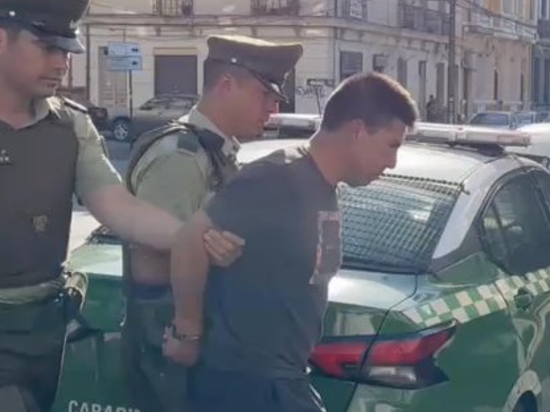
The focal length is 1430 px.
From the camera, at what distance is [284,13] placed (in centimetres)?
4465

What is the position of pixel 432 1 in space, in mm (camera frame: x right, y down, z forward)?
(6029, -7796, 54729)

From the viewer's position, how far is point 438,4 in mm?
55449

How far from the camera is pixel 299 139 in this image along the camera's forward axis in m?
6.21

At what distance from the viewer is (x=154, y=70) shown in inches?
1797

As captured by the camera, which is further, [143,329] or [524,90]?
[524,90]

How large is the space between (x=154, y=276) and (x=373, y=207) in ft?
4.74

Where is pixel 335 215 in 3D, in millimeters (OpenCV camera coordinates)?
(160, 26, 3821)

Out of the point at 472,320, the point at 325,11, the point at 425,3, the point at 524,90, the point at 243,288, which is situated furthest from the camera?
the point at 524,90

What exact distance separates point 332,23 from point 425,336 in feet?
133

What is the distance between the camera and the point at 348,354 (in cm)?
441

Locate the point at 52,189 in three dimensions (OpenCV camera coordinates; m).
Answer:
(-0.61, -0.05, 3.95)

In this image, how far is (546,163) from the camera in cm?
690

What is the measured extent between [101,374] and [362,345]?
886 mm

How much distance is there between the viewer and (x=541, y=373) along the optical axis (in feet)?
17.9

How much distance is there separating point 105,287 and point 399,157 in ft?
5.05

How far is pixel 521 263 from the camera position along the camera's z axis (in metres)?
5.60

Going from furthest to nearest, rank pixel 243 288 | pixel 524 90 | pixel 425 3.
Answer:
pixel 524 90 → pixel 425 3 → pixel 243 288

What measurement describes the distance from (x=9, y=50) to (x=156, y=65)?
138 ft

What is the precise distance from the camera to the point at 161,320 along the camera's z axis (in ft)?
13.2

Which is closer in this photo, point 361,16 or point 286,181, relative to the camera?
point 286,181

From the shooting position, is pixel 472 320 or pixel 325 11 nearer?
pixel 472 320

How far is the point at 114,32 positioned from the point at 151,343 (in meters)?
42.4
